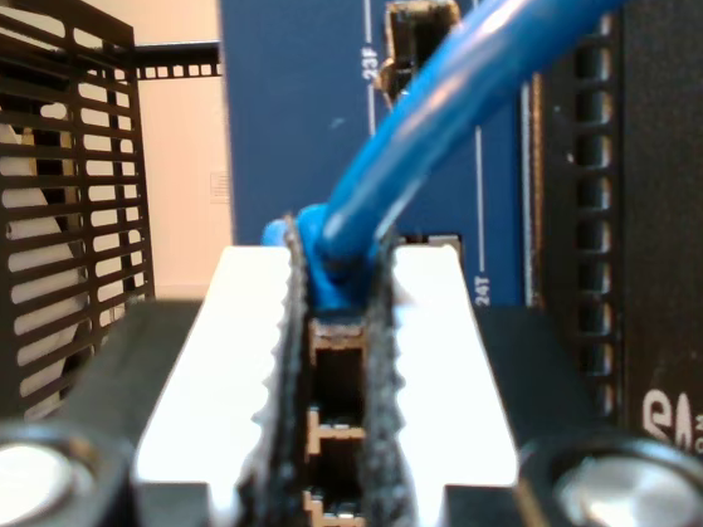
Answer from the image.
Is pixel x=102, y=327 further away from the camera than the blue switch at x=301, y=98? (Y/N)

Y

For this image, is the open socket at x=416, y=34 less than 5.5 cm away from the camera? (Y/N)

N

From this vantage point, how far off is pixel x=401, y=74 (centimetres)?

11.4 cm

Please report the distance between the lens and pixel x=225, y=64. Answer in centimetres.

11.6 cm

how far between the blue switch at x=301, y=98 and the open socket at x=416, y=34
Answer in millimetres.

19 mm

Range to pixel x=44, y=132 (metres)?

0.379 m

